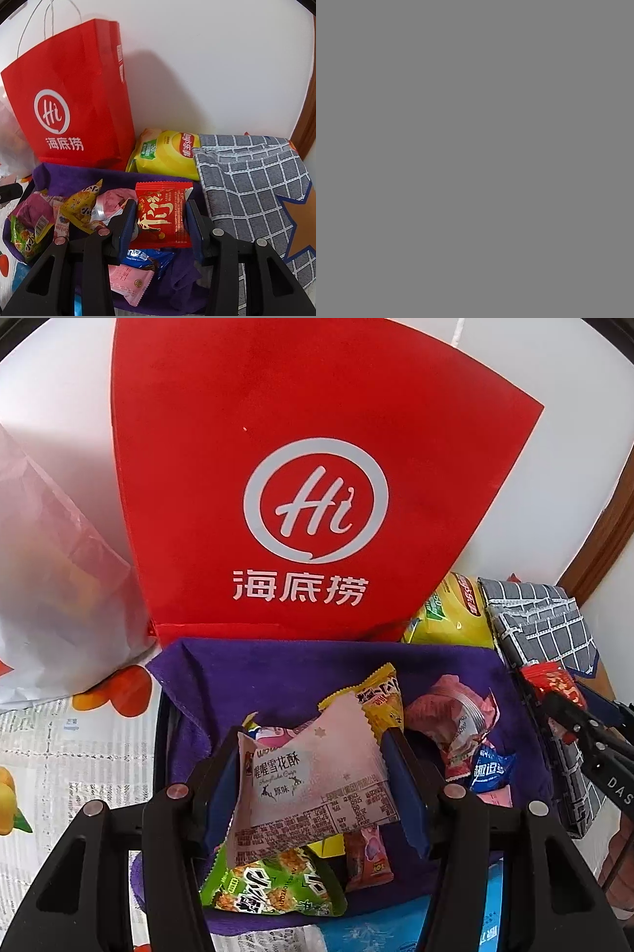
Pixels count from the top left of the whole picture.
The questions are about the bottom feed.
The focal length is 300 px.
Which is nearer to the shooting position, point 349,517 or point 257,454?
point 257,454

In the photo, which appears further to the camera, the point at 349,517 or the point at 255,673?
the point at 255,673

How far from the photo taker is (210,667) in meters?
0.23

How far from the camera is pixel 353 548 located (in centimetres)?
18.9

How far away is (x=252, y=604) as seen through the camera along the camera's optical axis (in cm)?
21.5

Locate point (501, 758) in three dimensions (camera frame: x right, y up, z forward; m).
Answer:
(0.169, -0.108, 0.217)

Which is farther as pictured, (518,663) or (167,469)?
(518,663)

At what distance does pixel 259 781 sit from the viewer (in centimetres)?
10.0

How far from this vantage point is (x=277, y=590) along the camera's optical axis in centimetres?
21.0

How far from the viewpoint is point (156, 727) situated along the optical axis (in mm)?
177

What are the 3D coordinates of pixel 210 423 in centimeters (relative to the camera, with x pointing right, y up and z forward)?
(-5.0, 10.2, 11.0)

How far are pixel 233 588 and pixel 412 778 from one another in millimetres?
167

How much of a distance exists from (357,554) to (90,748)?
0.25 meters

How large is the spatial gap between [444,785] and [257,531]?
159 millimetres

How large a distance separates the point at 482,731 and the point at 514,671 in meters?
0.15

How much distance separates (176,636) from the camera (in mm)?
221

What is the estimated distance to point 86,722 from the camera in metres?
0.19

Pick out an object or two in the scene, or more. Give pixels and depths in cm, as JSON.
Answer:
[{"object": "pale pink snack packet", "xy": [316, 781], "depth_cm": 9.7}, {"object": "purple cloth-lined tray", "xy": [272, 670], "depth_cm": 25.0}]
